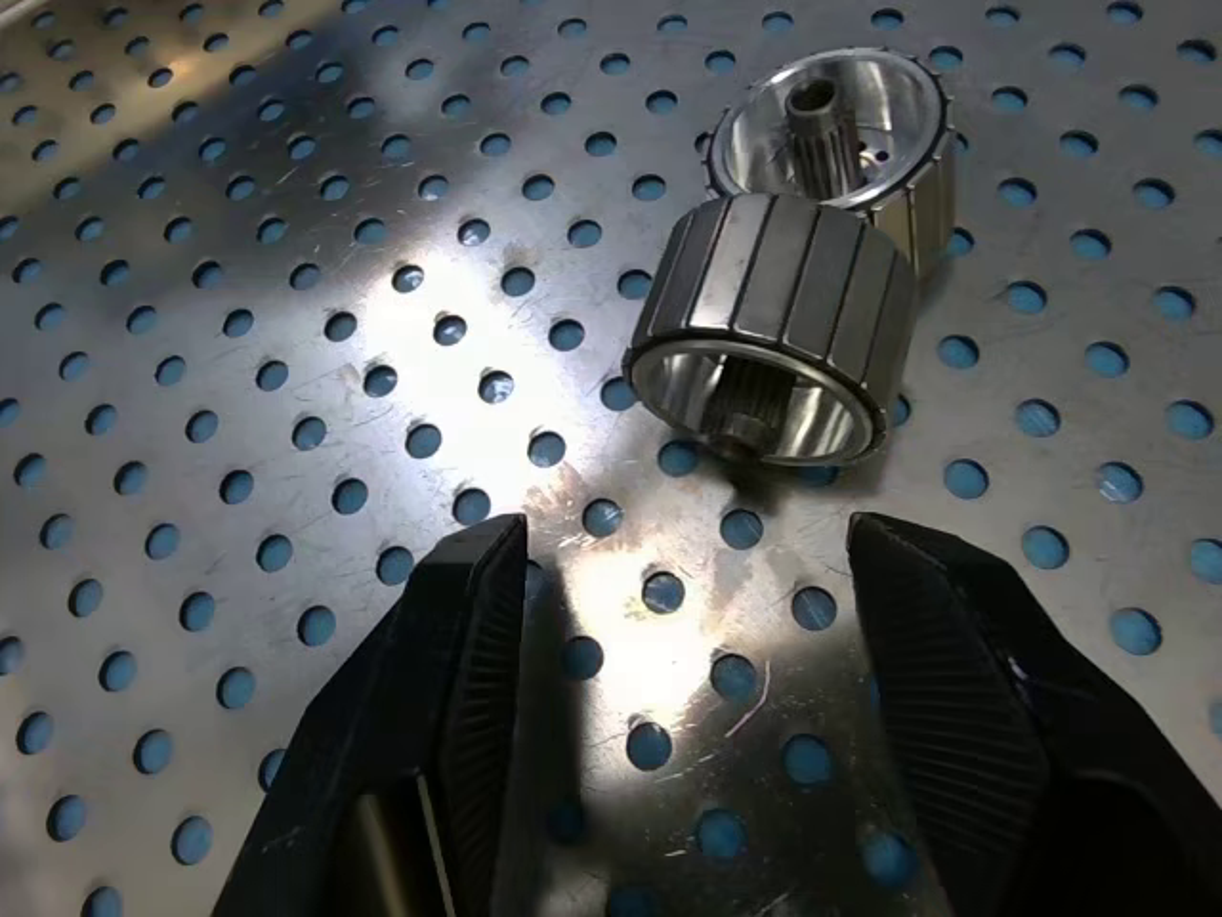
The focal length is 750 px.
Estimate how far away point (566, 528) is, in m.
0.113
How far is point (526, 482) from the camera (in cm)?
11.7
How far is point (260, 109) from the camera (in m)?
0.157
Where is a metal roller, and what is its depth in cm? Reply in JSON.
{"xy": [774, 329], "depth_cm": 8.4}
